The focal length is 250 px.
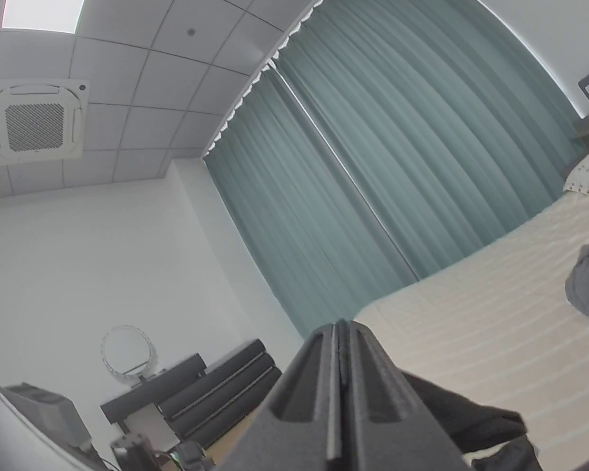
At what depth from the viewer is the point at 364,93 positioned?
1.740m

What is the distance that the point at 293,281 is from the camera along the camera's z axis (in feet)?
9.161

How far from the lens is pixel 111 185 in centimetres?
273.6

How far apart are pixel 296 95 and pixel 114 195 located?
2.482m

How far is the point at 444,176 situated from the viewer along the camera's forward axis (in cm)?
155.2

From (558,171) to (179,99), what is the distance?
10.910 feet

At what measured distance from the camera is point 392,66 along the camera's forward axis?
1.540 m

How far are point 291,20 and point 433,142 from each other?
1.809 metres

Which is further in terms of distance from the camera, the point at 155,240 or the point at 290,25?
the point at 155,240

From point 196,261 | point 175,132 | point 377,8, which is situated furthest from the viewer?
point 196,261

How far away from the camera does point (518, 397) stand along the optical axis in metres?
0.342

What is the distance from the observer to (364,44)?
161.0 cm

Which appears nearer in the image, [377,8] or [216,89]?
[377,8]

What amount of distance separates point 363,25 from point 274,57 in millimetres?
1026

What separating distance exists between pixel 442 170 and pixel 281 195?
62.62 inches

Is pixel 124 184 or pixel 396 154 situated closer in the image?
pixel 396 154

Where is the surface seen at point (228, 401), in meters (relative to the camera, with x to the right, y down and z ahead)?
(-0.648, 1.553, 2.121)

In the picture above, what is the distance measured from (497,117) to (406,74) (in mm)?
754

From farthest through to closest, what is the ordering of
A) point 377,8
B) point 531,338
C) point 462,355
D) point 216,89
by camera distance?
point 216,89 > point 377,8 > point 462,355 > point 531,338

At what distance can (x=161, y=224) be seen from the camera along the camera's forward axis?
2945 millimetres

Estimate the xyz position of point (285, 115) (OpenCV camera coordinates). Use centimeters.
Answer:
(-11.5, -117.9, 228.5)

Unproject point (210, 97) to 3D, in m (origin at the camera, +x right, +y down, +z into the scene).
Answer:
(-0.957, -1.457, 2.391)

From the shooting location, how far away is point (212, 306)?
2845mm
